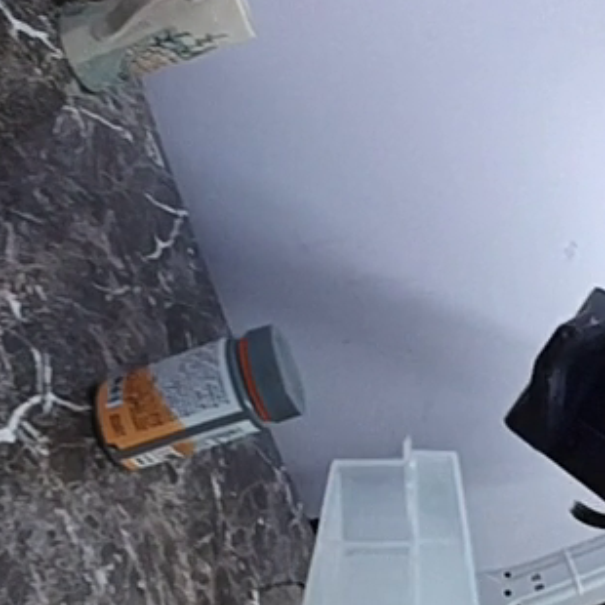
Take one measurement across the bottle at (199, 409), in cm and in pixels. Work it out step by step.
Actual size ≈ 5.1 cm
Opposite edges: (180, 353), (212, 445)
Size in the image = √((212 − 180)² + (445 − 353)²) = 97 px
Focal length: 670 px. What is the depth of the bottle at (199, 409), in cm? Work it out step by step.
Distance from the camera = focal length × actual size ÷ size in the image = 670 × 5.1 ÷ 97 = 35.2 cm
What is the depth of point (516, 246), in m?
0.76
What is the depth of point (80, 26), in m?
0.43
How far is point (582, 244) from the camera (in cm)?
75.7
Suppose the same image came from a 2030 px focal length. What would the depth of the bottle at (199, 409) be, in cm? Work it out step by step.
Distance from the camera = focal length × actual size ÷ size in the image = 2030 × 5.1 ÷ 97 = 106.7 cm
